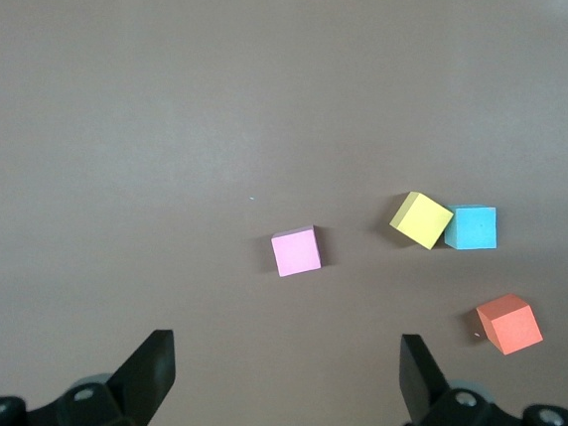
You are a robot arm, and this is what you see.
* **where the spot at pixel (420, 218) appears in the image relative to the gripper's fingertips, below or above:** above
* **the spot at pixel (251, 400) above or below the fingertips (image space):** below
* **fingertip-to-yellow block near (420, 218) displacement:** right by 16.9 cm / up by 1.0 cm / forward by 40.5 cm
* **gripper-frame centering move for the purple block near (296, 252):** left by 1.4 cm / down by 4.1 cm
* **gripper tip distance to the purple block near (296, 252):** 41.1 cm
